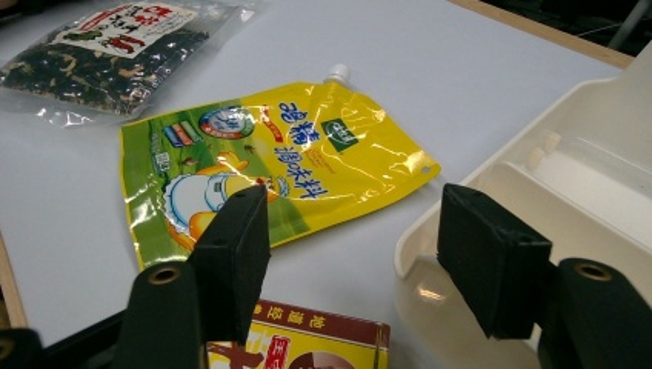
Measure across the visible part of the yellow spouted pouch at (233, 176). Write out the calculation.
Real size ≈ 20.1 cm
Opposite edges: (127, 202), (406, 135)
Size in pixels = √((406 − 127)² + (202 − 135)²) = 287 px
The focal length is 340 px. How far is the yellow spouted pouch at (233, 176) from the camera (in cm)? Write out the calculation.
Depth = focal length × real size ÷ size in pixels = 340 × 20.1 ÷ 287 = 23.8 cm
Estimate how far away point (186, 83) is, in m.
0.326
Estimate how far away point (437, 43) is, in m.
0.364
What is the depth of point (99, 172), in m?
0.257
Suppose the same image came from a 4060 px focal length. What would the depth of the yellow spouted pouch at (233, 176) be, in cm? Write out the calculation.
Depth = focal length × real size ÷ size in pixels = 4060 × 20.1 ÷ 287 = 284.3 cm
